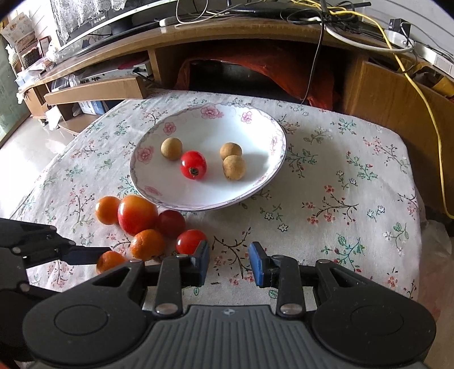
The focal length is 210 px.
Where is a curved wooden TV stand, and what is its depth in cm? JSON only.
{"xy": [379, 95], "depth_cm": 23.6}
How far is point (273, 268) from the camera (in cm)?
9.6
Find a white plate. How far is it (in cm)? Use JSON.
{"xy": [205, 127], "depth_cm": 28.7}
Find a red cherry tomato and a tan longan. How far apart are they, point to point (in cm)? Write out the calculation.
Red cherry tomato: pixel (193, 168), depth ≈ 21.5 cm
Tan longan: pixel (234, 164), depth ≈ 21.2 cm
Gap across the image ≈ 4.2 cm
Depth gap = 21.5 - 21.2 = 0.3 cm
Straight-line distance = √(gap across the image² + depth gap²) = √(4.2² + 0.3²) = 4.2 cm
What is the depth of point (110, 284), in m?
0.069
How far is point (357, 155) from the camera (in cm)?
23.7
